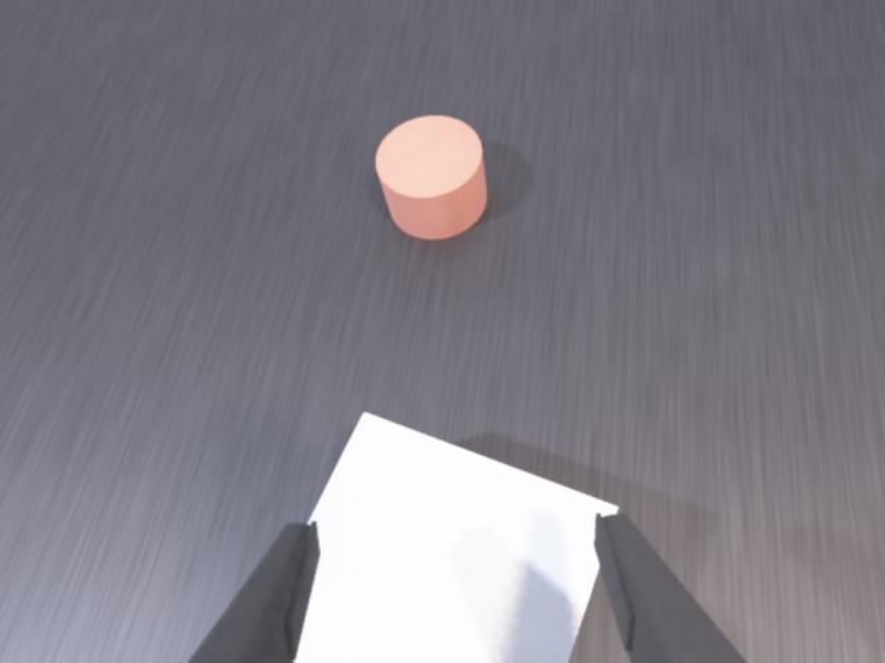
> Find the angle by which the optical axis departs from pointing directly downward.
around 29 degrees
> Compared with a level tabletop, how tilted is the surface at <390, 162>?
around 0 degrees
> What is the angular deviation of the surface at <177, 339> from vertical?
around 90 degrees
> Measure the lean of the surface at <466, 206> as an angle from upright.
around 0 degrees
